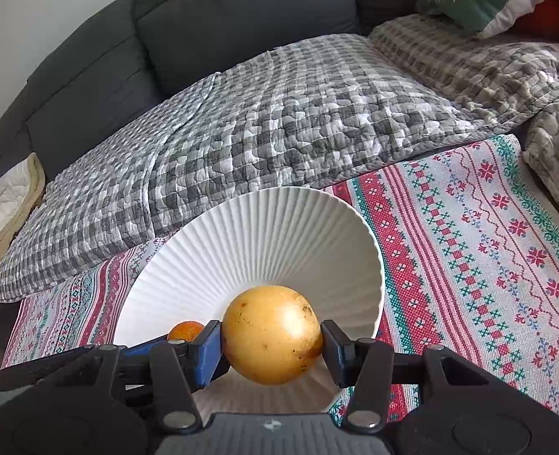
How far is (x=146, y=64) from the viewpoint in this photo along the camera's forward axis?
0.755m

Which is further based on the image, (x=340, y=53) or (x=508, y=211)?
(x=340, y=53)

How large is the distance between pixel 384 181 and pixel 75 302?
40.8 cm

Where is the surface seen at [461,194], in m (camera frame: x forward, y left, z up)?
(0.218, -0.144, 0.029)

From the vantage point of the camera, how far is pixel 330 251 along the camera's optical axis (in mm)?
207

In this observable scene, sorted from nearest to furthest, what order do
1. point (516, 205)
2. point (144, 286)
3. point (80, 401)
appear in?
point (80, 401)
point (516, 205)
point (144, 286)

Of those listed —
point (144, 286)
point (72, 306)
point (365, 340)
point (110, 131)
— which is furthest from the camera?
point (110, 131)

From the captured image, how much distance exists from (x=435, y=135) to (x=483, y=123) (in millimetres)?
53

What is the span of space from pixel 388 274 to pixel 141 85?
84.7 centimetres

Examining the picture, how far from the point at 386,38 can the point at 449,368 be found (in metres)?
0.637

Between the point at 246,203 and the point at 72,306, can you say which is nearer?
the point at 246,203

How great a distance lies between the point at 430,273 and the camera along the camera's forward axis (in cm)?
19.0

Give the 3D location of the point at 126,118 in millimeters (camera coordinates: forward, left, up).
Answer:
(787, 435, 322)

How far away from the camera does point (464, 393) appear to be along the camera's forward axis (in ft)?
0.183

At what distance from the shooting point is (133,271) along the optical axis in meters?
0.321

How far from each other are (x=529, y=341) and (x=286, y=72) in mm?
503

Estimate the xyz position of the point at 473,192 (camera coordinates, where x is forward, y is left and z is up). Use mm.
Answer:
(214, -154, 31)

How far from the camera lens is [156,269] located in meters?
0.264

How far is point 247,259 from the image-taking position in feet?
0.836

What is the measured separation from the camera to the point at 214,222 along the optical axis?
27.7cm

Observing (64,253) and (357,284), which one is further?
(64,253)

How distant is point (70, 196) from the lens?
0.479m

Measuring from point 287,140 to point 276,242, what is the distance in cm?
11.6
